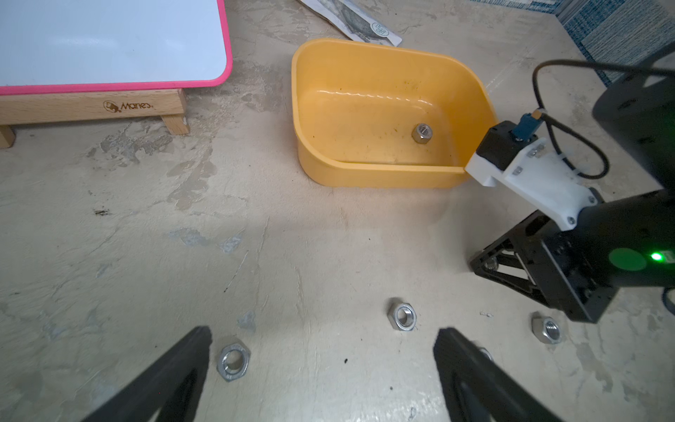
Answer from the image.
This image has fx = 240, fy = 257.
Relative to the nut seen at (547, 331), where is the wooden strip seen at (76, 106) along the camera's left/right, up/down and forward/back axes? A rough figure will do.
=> left 449 millimeters, up 207 millimeters, back 62 millimeters
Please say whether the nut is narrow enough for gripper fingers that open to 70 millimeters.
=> yes
